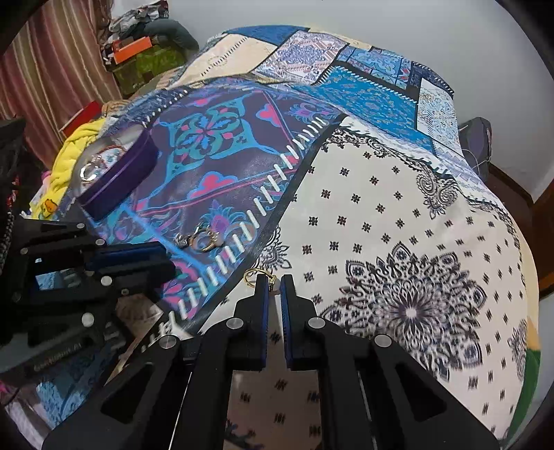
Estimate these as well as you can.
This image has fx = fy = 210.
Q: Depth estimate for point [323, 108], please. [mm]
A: approx. 198 millimetres
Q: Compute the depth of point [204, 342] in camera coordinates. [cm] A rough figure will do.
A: approx. 6 centimetres
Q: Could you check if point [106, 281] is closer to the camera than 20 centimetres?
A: yes
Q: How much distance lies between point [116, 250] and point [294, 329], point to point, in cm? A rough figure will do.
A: approx. 11 centimetres
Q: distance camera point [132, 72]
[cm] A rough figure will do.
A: approx. 98 centimetres
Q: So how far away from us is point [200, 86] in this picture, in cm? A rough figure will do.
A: approx. 24 centimetres
